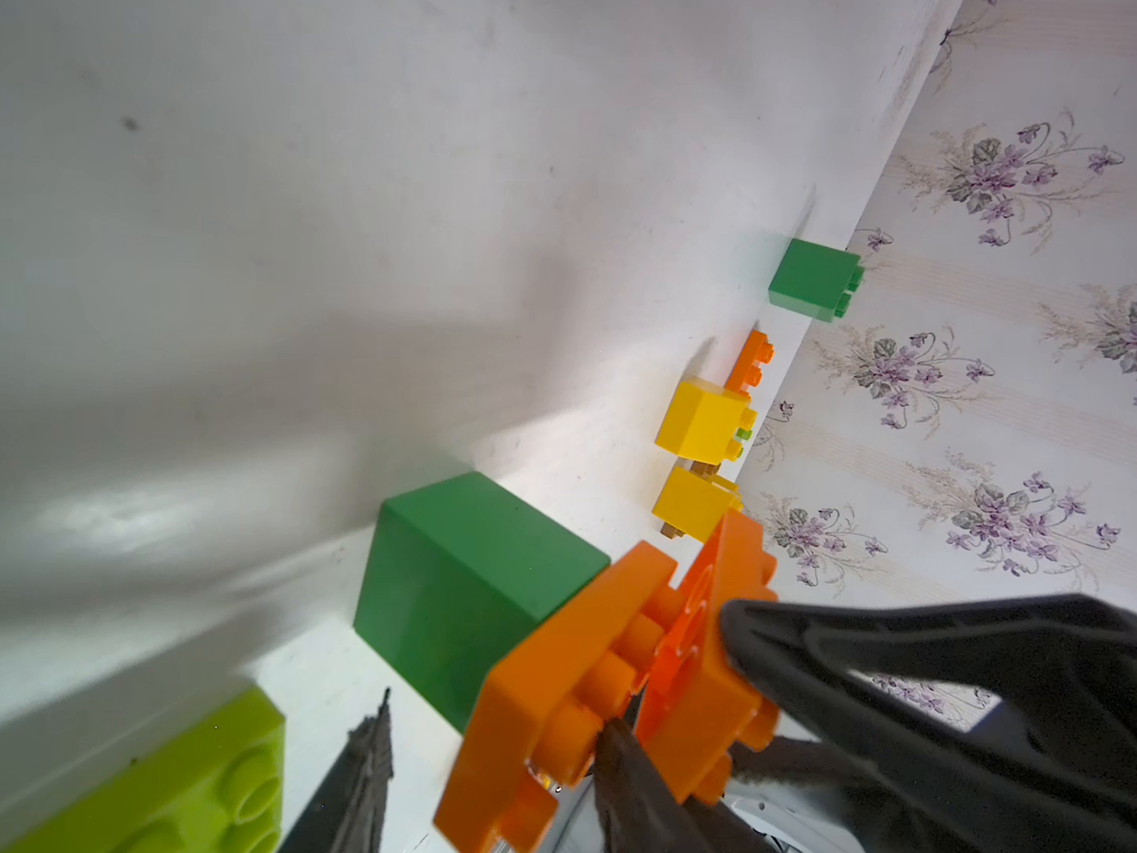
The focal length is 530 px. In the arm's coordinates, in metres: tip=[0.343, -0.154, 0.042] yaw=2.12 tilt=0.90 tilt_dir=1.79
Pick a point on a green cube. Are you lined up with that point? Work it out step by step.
Green cube: pixel (465, 584)
Where the gripper would land if lowered vertically: (437, 691)
Offset right in the image ≈ 0.011 m
Offset up in the image ≈ 0.020 m
Image right, in the arm's axes = (cos(yaw), sin(yaw)) = (cos(2.12), sin(2.12)) = (-0.522, 0.853)
Image up, in the arm's axes = (-sin(yaw), cos(yaw)) = (-0.853, -0.522)
Move = offset right × image right + offset up × image up = 0.011 × (-0.522, 0.853) + 0.020 × (-0.853, -0.522) = (-0.023, -0.001) m
New position = tip + move = (0.343, -0.154) + (-0.023, -0.001) = (0.320, -0.155) m
Length of the move = √((-0.023)² + (-0.001)²) = 0.023 m
Lined up (within 0.02 m)? 0.023 ≥ 0.02, so no
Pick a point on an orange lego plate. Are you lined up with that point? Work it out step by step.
Orange lego plate: pixel (531, 698)
Where the gripper would land if lowered vertically: (437, 691)
Offset right in the image ≈ 0.001 m
Offset up in the image ≈ 0.028 m
Image right, in the arm's axes = (cos(yaw), sin(yaw)) = (cos(2.12), sin(2.12)) = (-0.522, 0.853)
Image up, in the arm's axes = (-sin(yaw), cos(yaw)) = (-0.853, -0.522)
Move = offset right × image right + offset up × image up = 0.001 × (-0.522, 0.853) + 0.028 × (-0.853, -0.522) = (-0.024, -0.014) m
New position = tip + move = (0.343, -0.154) + (-0.024, -0.014) = (0.319, -0.168) m
Length of the move = √((-0.024)² + (-0.014)²) = 0.028 m
Lined up (within 0.02 m)? 0.028 ≥ 0.02, so no
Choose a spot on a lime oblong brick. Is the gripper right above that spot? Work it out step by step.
Lime oblong brick: pixel (139, 831)
Where the gripper would land if lowered vertically: (437, 691)
Offset right in the image ≈ -0.045 m
Offset up in the image ≈ 0.011 m (measured parallel to the ground, though from here the point appears below the landing spot)
Image right, in the arm's axes = (cos(yaw), sin(yaw)) = (cos(2.12), sin(2.12)) = (-0.522, 0.853)
Image up, in the arm's axes = (-sin(yaw), cos(yaw)) = (-0.853, -0.522)
Move = offset right × image right + offset up × image up = -0.045 × (-0.522, 0.853) + 0.011 × (-0.853, -0.522) = (0.014, -0.044) m
New position = tip + move = (0.343, -0.154) + (0.014, -0.044) = (0.357, -0.198) m
Length of the move = √(0.014² + (-0.044)²) = 0.046 m
Lined up (within 0.02 m)? 0.046 ≥ 0.02, so no
